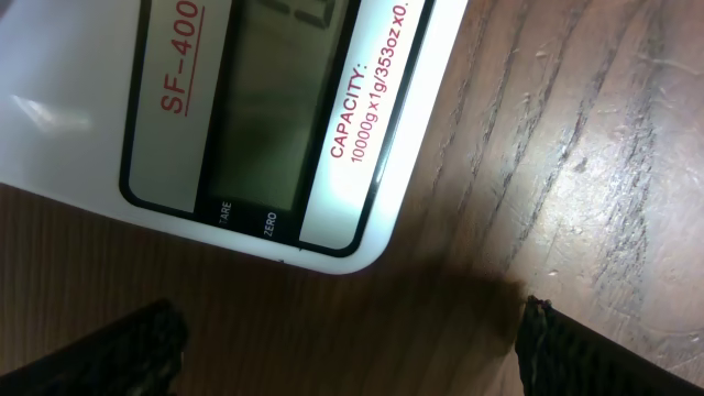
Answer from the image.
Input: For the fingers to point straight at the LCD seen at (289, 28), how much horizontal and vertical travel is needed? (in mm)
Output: About 12 millimeters left and 72 millimeters up.
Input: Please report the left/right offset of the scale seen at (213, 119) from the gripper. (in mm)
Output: 29 millimeters left, more or less.
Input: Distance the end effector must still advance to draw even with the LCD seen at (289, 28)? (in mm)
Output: 9 millimeters or so.
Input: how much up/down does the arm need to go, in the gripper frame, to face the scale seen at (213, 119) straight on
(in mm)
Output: The scale seen at (213, 119) is 54 millimeters up.
